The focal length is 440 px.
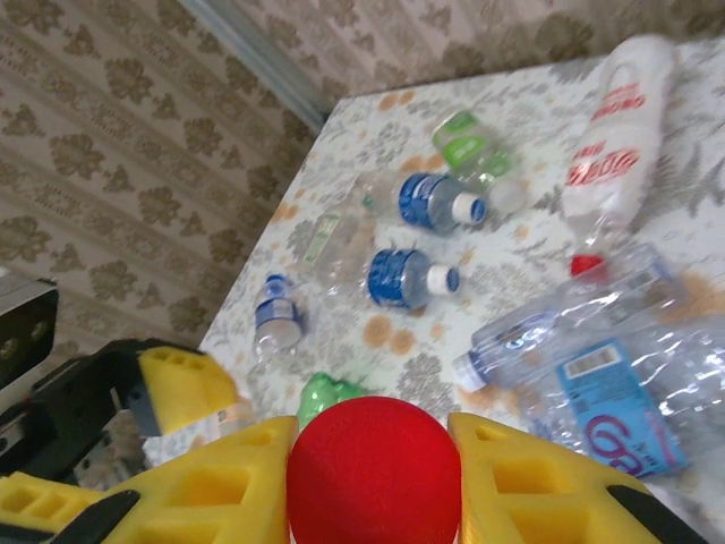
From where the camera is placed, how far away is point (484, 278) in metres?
0.46

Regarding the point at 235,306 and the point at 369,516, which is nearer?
the point at 369,516

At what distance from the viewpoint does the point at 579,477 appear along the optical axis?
0.07 metres

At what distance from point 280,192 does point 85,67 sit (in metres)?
0.37

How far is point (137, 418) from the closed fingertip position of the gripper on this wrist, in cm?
24.4

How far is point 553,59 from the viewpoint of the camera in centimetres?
54.3

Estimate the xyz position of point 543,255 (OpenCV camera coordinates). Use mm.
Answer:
(171, -15, 426)

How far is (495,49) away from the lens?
0.57 meters

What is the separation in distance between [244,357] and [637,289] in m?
0.52

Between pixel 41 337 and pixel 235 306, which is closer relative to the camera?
pixel 41 337

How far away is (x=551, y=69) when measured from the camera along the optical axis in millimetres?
532

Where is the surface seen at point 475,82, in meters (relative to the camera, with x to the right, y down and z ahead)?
(0.152, -0.263, 0.611)

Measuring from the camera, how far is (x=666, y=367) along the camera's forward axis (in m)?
0.29

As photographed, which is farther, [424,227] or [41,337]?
[424,227]

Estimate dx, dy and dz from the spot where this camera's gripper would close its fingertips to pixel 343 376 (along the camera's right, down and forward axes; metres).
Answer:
(-0.027, 0.086, 0.419)

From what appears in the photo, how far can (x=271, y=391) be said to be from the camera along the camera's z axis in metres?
0.58

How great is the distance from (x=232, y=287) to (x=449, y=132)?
18.03 inches

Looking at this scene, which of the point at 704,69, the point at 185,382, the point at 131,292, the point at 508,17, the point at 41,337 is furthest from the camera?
the point at 131,292

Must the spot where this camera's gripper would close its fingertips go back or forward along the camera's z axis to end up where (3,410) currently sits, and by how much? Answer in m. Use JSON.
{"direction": "forward", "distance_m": 0.130}

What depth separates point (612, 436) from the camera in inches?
11.04

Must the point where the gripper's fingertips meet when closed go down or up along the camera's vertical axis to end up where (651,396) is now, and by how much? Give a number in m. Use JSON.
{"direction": "down", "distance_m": 0.044}

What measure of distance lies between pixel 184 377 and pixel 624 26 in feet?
1.78

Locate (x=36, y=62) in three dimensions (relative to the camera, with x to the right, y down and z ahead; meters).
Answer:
(-0.448, -0.284, 0.596)

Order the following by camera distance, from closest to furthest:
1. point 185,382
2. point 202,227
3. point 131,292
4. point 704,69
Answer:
point 185,382 → point 704,69 → point 131,292 → point 202,227

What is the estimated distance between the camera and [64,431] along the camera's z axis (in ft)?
0.76

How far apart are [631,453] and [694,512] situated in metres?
0.06

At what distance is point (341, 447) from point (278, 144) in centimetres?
84.4
